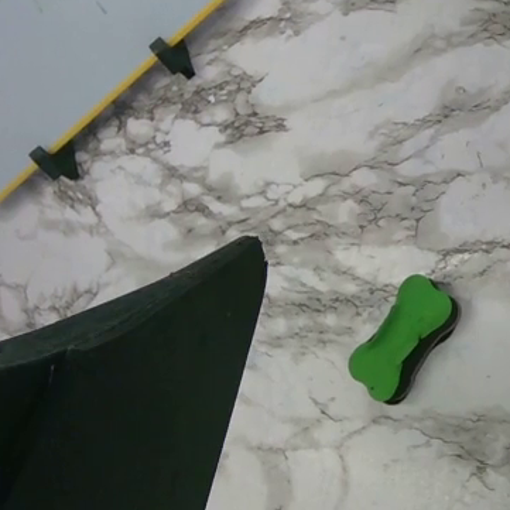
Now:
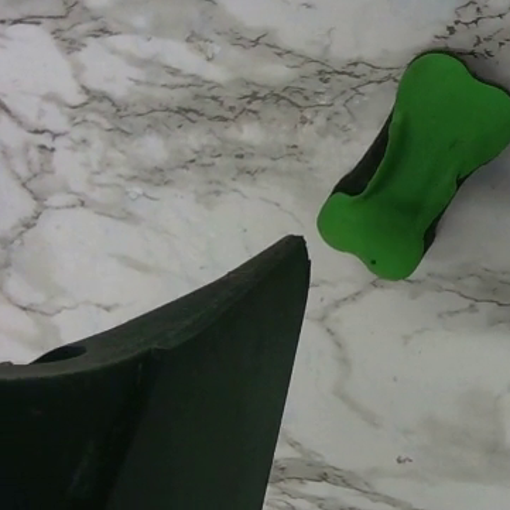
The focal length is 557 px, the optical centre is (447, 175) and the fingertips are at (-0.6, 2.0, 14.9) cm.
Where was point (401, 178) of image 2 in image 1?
[392, 335]
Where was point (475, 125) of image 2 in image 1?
[431, 308]
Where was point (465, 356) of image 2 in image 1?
[420, 484]
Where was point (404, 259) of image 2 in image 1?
[389, 384]
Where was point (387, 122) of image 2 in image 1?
[392, 307]
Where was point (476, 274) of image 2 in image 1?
[433, 417]
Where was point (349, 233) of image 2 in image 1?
[362, 368]
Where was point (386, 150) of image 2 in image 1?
[387, 320]
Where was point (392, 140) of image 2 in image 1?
[391, 314]
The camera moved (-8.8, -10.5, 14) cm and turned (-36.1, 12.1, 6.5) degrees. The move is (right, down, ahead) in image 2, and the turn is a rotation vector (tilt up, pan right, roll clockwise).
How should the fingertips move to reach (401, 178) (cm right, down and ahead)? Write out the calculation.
Same point in image 1: (392, 335)
Lens distortion: small
With the camera's turn undone = (392, 335) rotated by (36.1, -12.1, -6.5) degrees = (261, -17)
Disparity in y = -17 - 178 = -195 px
Pixels from centre = -17 - 175 = -192 px
Depth = (focal length × move down - pixels from centre × move ahead) / disparity = (557 × (-10.5) - (-192) × 14) / (-195) = (-5848.5 - (-2688)) / (-195) = -3160.5 / (-195) = 16.2 cm
Right of the camera = (x - centre x) × depth / focal length = (401 - 447) × 16.2 / 557 = -1.3 cm
Down from the camera = (y - centre y) × depth / focal length = (178 - 175) × 16.2 / 557 = 0.1 cm
From the fingertips = (right, down, depth) - fingertips = (-1.3, 0.1, 16.2) - (-0.6, 2.0, 14.9) = (-0.7, -1.9, 1.3) cm
Between the fingers? no
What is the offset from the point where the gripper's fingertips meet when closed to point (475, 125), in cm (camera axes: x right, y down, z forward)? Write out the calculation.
Same point in image 1: (431, 308)
Lens distortion: small
With the camera's turn undone = (431, 308) rotated by (36.1, -12.1, -6.5) degrees = (298, -51)
Disparity in x = 298 - 475 = -177 px
Pixels from centre = 298 - 447 = -149 px
Depth = (focal length × move right - pixels from centre × move ahead) / disparity = (557 × (-8.8) - (-149) × 14) / (-177) = (-4901.6 - (-2086)) / (-177) = -2815.6 / (-177) = 15.9 cm
Right of the camera = (x - centre x) × depth / focal length = (475 - 447) × 15.9 / 557 = 0.8 cm
Down from the camera = (y - centre y) × depth / focal length = (125 - 175) × 15.9 / 557 = -1.4 cm
From the fingertips = (right, down, depth) - fingertips = (0.8, -1.4, 15.9) - (-0.6, 2.0, 14.9) = (1.4, -3.4, 1.0) cm
Between the fingers? no
